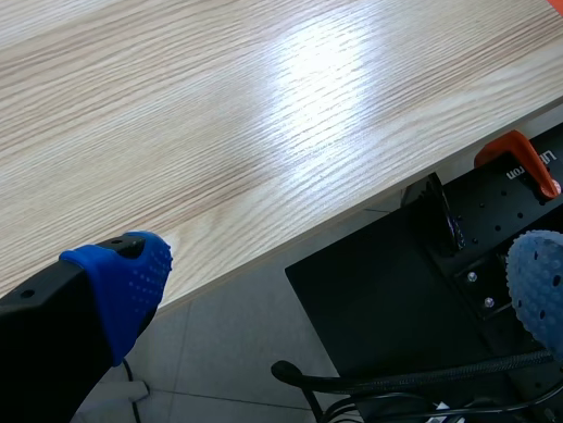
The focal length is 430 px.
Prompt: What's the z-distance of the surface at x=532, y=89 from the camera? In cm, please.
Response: 25.4

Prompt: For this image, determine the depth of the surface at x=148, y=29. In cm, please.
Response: 28.8

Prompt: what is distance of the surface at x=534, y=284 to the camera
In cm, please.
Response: 9.7

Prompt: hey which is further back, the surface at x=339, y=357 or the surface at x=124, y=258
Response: surface at x=339, y=357

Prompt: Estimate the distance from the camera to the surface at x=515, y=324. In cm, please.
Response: 41.3

